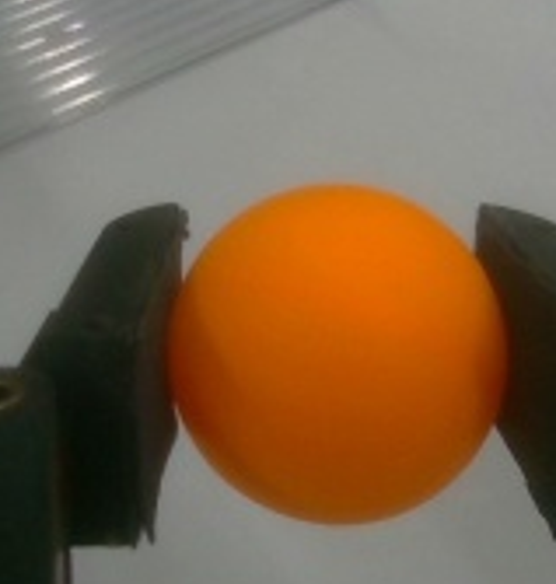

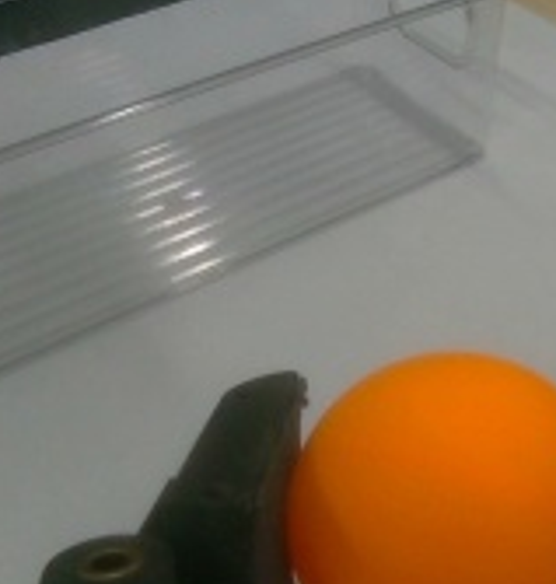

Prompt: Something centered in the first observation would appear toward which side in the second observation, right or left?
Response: right

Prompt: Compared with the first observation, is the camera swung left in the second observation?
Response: yes

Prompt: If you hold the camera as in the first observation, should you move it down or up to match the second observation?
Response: up

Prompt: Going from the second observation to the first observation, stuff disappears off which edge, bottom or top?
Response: top

